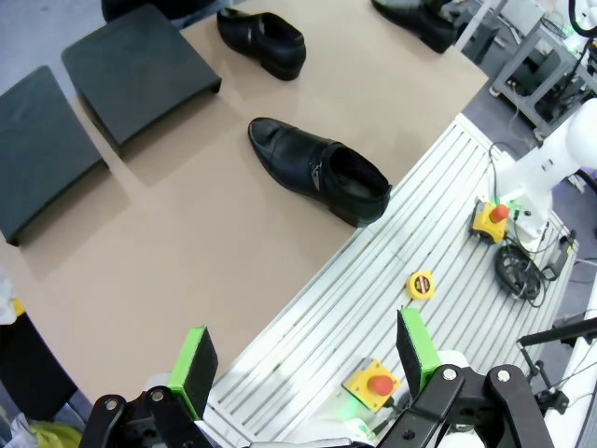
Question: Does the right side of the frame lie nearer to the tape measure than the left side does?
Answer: Yes

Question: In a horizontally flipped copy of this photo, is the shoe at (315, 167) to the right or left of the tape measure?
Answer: Right

